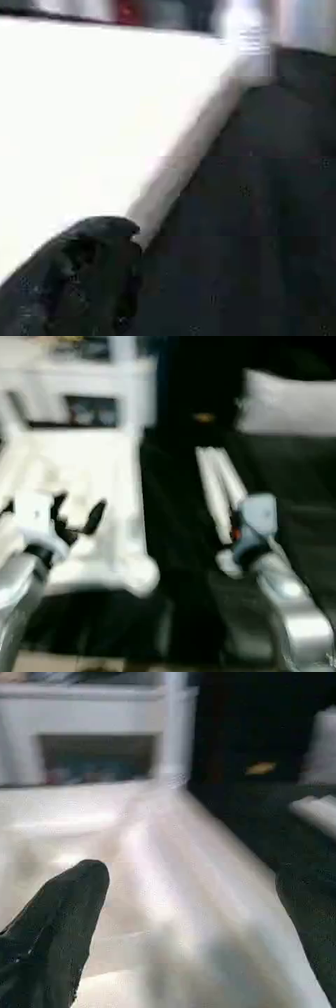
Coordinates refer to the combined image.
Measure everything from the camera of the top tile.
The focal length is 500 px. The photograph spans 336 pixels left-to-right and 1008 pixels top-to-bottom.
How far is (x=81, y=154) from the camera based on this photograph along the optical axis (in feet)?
1.314

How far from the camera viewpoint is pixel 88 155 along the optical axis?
39.7 centimetres

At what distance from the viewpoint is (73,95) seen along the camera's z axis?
50.0 cm

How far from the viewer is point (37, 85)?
528 mm

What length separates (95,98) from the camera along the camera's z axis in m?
0.490

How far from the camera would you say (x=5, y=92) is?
0.522 metres

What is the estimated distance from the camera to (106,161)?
0.385m

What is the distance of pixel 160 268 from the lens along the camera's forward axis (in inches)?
11.40
